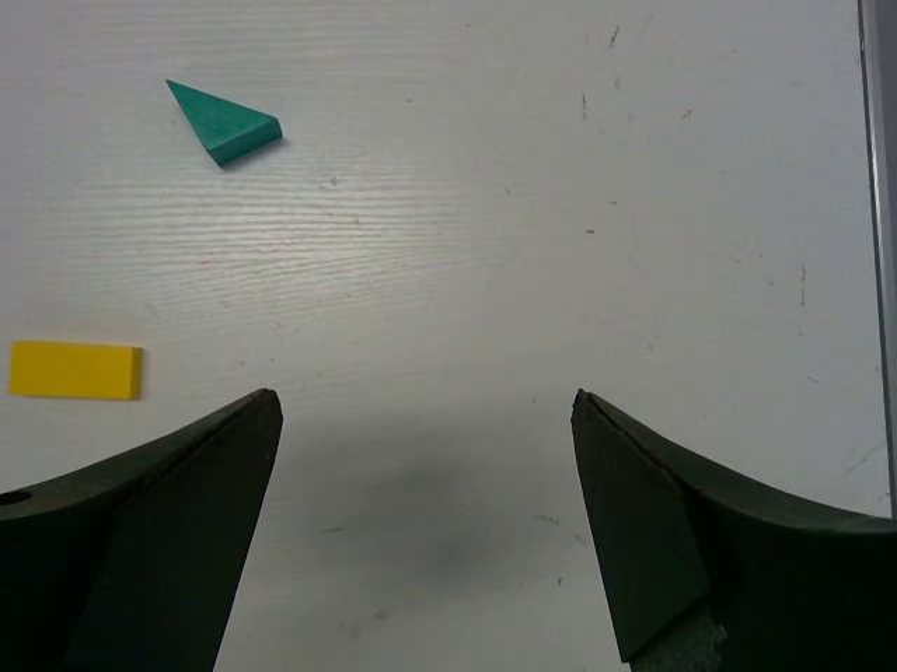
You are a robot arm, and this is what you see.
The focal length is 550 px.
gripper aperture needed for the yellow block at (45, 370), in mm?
Around 24 mm, I'd say.

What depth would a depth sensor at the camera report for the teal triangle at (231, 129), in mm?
Estimated at 243 mm.

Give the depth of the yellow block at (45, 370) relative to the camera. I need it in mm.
It's roughly 243 mm from the lens.

